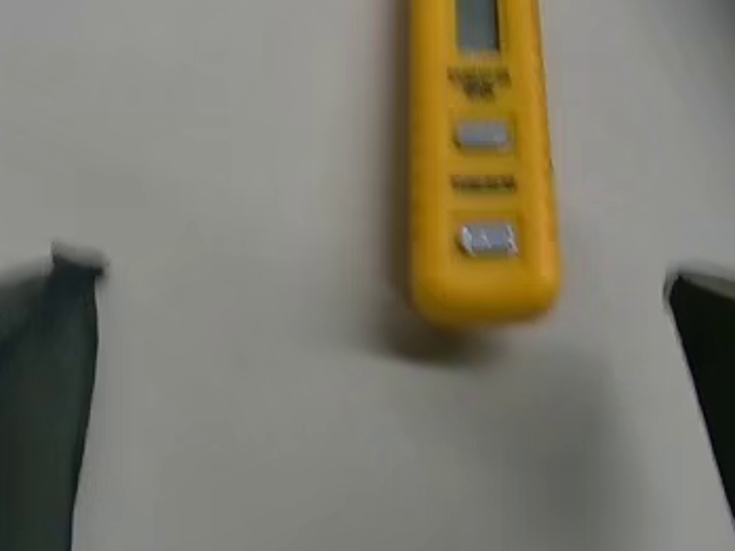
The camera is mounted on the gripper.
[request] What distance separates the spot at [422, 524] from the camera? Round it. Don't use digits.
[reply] ten centimetres
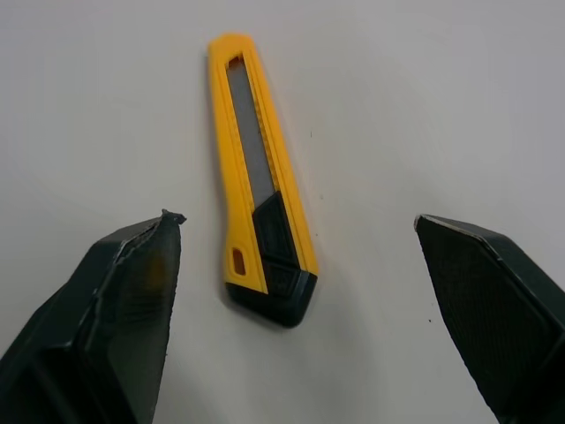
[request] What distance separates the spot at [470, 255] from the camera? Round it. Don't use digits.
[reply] seven centimetres
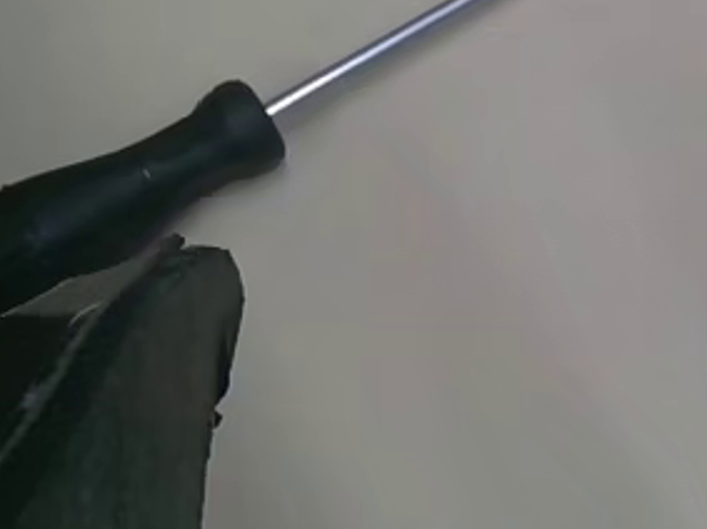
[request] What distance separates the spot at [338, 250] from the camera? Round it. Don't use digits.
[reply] twenty centimetres
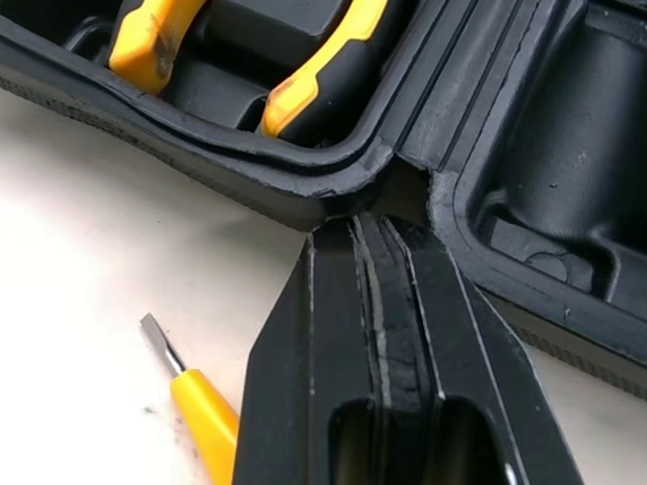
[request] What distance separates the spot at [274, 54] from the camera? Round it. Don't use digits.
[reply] eleven centimetres
